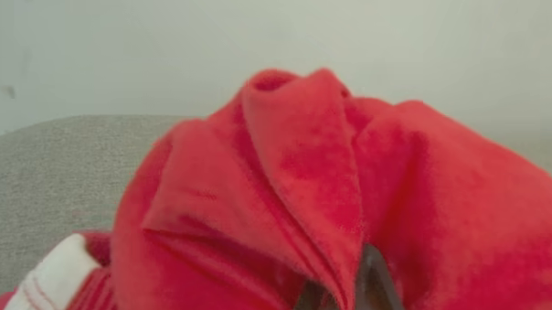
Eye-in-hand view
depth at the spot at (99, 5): 0.37 m
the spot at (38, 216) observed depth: 0.19 m
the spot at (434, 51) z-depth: 0.39 m
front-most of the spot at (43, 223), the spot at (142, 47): the spot at (43, 223)
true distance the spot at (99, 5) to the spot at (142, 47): 0.04 m
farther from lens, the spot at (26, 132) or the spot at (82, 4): the spot at (82, 4)
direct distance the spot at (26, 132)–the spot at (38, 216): 0.07 m
